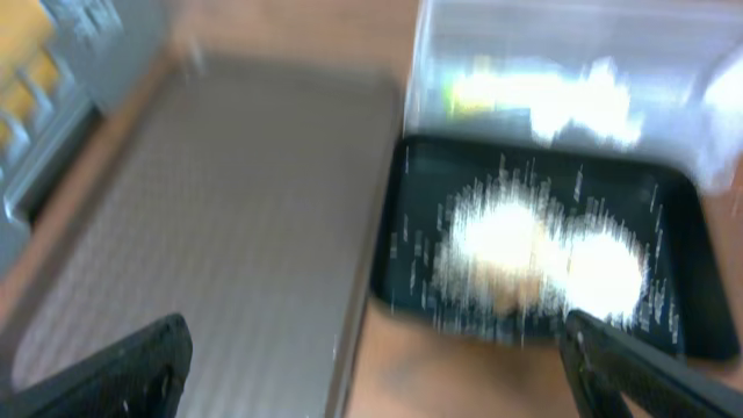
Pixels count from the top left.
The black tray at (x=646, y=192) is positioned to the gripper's right.
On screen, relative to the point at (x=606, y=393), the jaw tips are higher.
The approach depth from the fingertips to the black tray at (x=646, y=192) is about 0.271 m.
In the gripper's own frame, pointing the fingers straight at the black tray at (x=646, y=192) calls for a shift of 0.272 m right and 0.068 m down.
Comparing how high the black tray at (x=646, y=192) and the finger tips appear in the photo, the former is higher.
